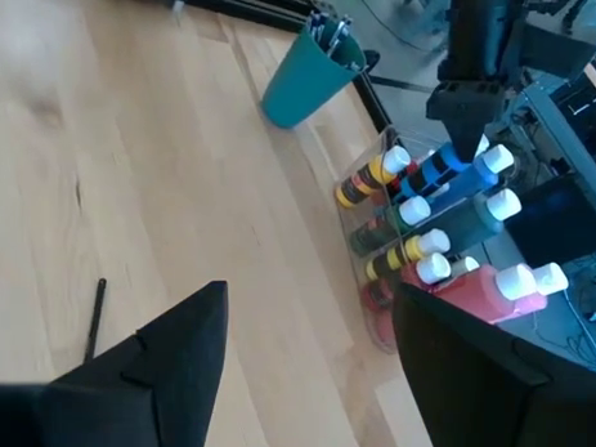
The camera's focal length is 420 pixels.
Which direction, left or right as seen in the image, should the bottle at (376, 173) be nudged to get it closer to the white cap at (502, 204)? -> Right.
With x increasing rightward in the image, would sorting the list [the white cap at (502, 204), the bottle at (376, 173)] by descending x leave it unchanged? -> Yes.
